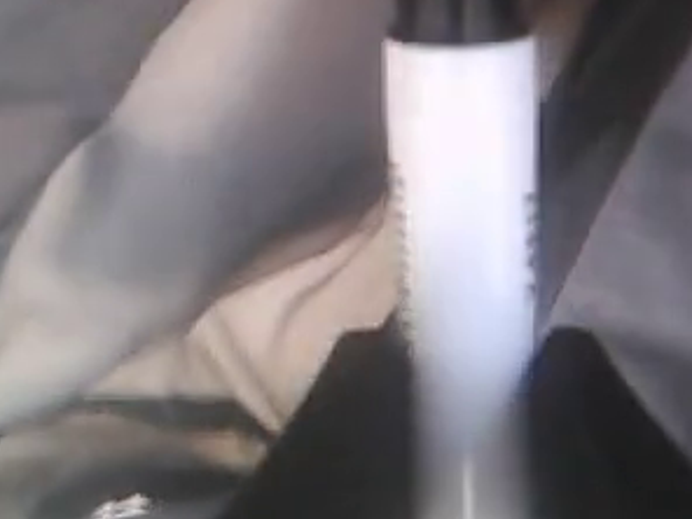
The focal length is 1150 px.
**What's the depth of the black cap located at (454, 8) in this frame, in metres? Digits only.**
0.100

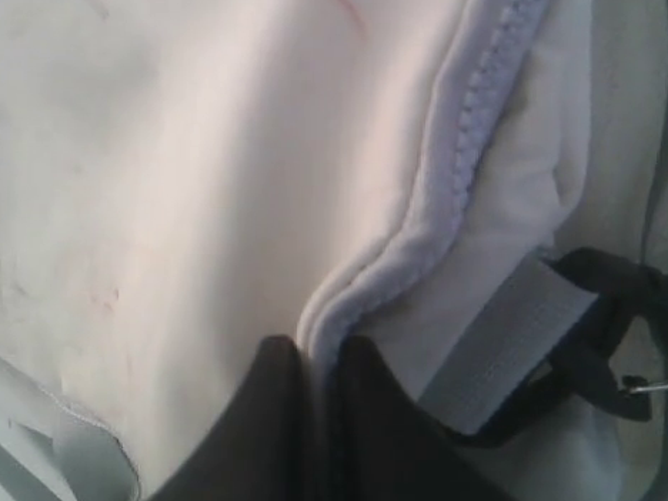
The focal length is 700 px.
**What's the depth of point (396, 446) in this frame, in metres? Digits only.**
0.084

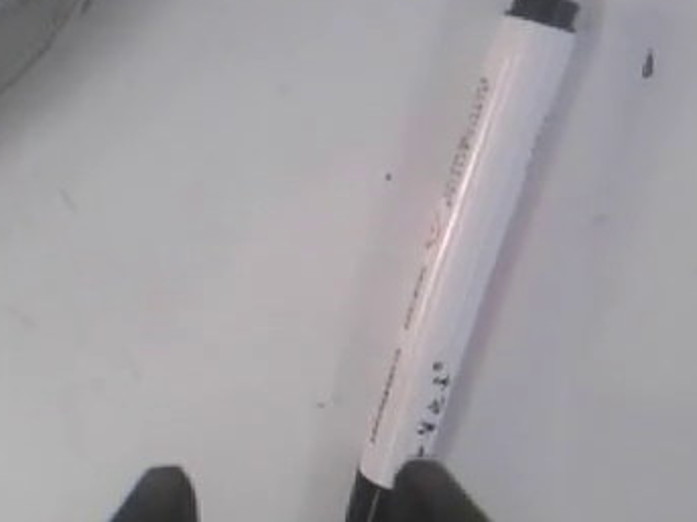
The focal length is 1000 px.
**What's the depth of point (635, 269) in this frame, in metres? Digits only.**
0.216

